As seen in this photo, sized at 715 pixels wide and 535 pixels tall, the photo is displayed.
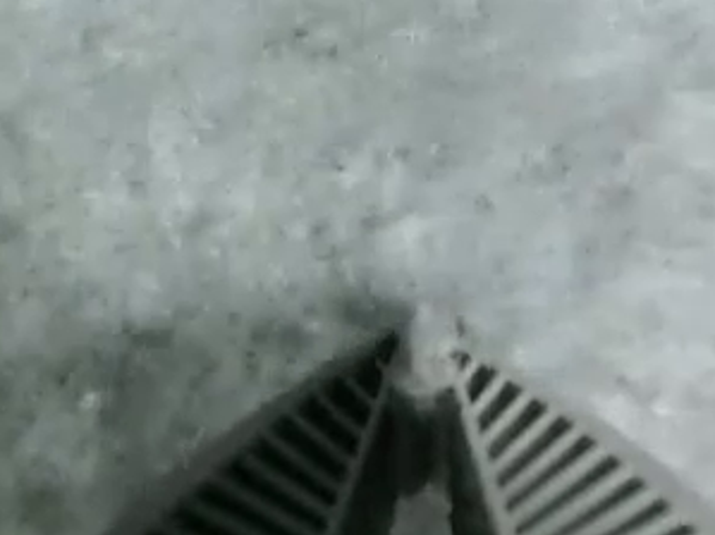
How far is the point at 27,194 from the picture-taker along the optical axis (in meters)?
0.138

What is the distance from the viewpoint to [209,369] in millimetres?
135

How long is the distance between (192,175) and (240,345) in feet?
0.071

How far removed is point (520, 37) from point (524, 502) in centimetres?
5.8

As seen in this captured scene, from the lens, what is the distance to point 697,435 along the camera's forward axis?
4.94 inches

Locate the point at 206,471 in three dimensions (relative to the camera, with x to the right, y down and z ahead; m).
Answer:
(-0.014, 0.019, 0.105)

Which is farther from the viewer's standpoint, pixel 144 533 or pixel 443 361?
pixel 443 361

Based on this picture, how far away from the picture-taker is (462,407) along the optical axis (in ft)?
0.367

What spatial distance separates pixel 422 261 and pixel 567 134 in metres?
0.023

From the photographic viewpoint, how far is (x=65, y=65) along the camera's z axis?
0.137m

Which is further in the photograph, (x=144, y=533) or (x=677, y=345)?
(x=677, y=345)

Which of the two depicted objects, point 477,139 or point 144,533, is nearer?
point 144,533

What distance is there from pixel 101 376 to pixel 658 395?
67mm

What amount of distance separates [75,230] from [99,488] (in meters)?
0.031

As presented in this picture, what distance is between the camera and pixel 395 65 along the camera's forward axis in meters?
0.131

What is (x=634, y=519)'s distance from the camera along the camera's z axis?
93 millimetres

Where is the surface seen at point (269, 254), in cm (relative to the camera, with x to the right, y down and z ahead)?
(-1.1, -0.2, 13.4)

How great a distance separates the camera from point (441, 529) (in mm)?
126

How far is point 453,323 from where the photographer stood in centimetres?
13.0

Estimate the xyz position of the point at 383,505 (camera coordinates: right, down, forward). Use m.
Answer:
(0.003, 0.025, 0.117)

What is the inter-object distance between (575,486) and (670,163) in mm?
46
